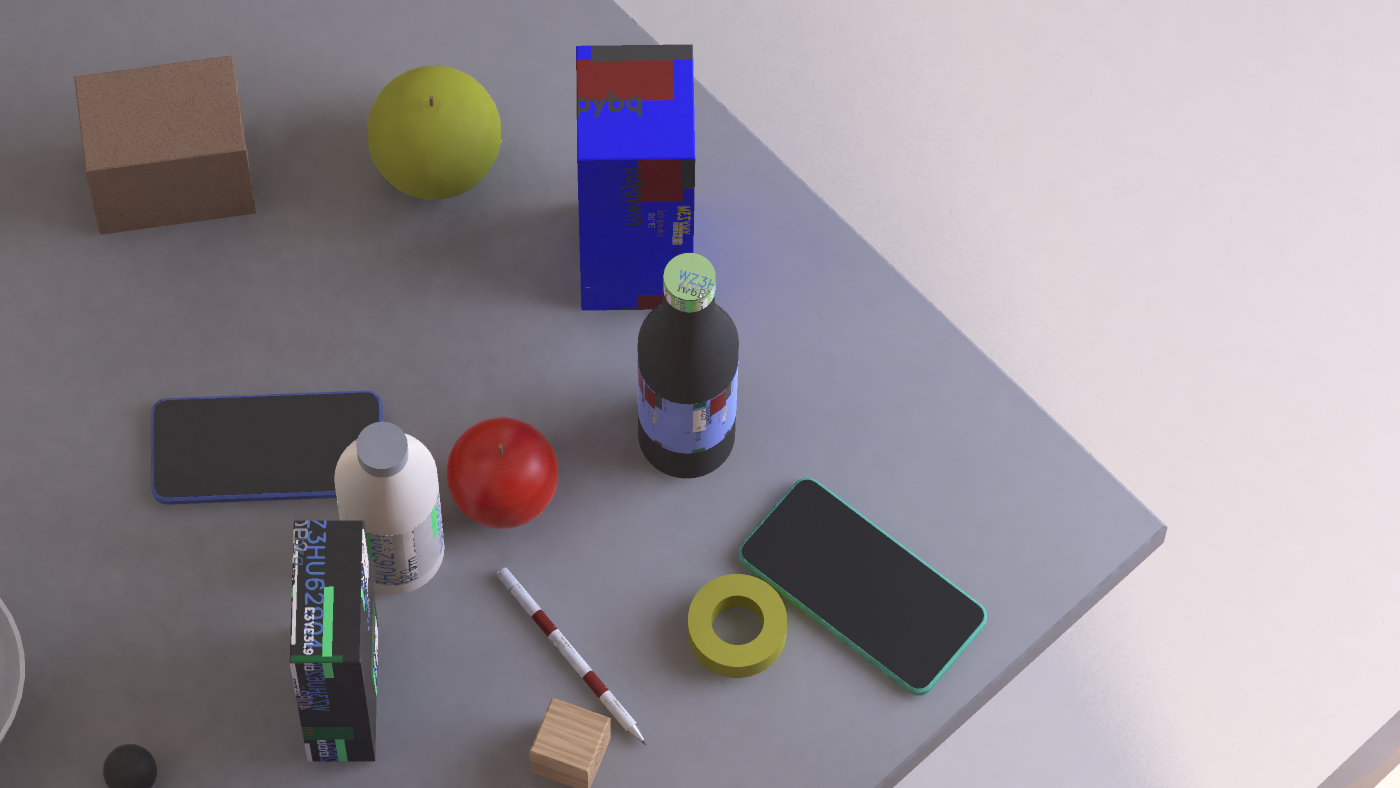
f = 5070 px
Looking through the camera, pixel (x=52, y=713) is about 305 cm away.
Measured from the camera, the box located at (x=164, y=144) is 310 cm away.
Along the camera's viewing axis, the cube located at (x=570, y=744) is 300 cm out.
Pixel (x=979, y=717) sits 389 cm from the camera.
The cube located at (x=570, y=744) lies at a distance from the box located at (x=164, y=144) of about 45 cm.
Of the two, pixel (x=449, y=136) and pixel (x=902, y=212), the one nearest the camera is pixel (x=449, y=136).
